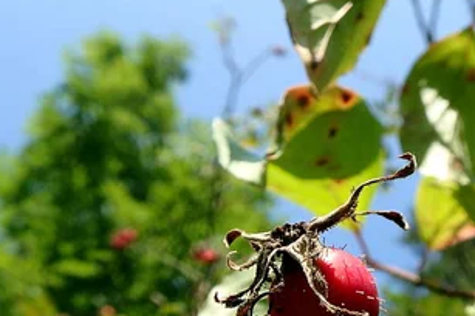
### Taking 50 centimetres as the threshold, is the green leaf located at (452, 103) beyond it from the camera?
No.

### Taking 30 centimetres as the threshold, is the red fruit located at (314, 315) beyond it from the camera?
No.

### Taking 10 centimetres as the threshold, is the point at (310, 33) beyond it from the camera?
Yes.

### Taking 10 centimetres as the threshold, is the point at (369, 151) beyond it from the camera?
Yes.

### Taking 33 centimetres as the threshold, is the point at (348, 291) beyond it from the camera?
No.

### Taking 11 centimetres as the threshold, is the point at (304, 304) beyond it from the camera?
Yes.

